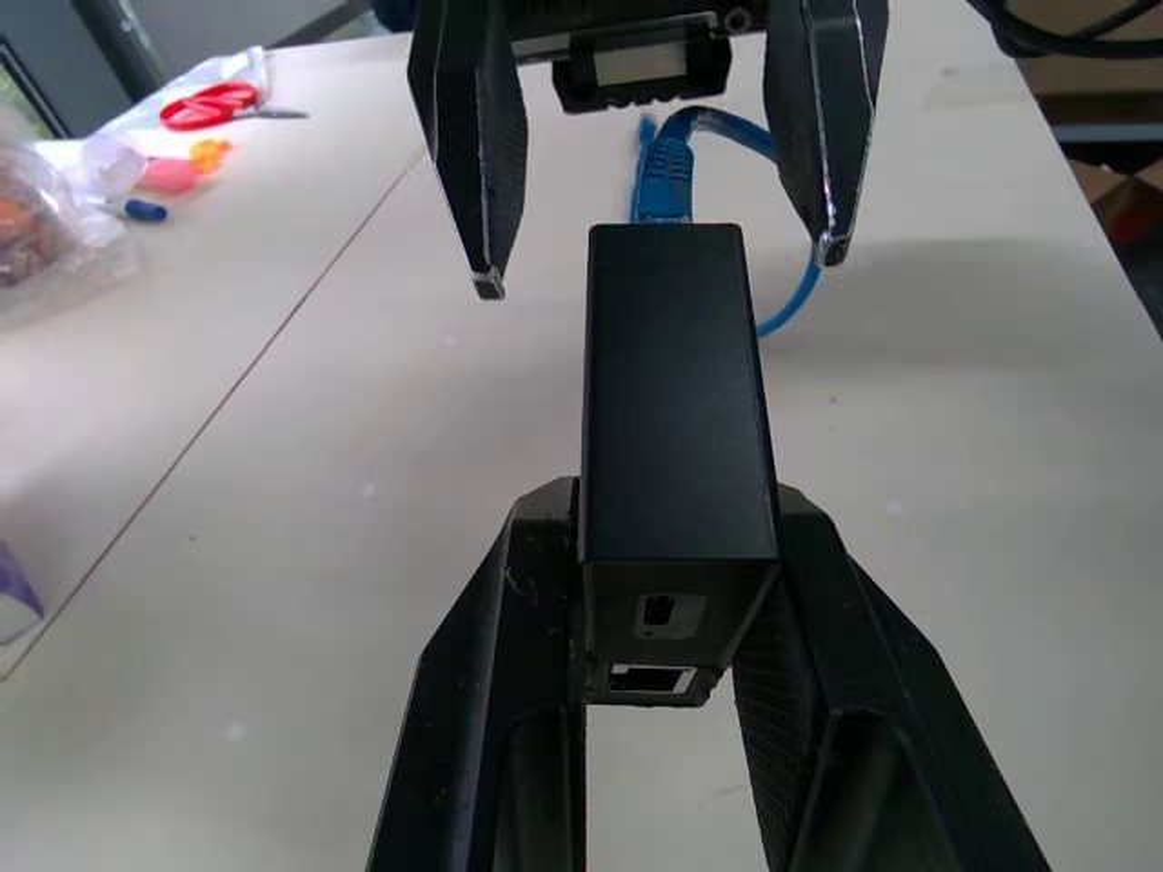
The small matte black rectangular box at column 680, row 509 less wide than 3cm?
yes
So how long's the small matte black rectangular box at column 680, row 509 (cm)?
6.1
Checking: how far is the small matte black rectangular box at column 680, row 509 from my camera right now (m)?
0.067
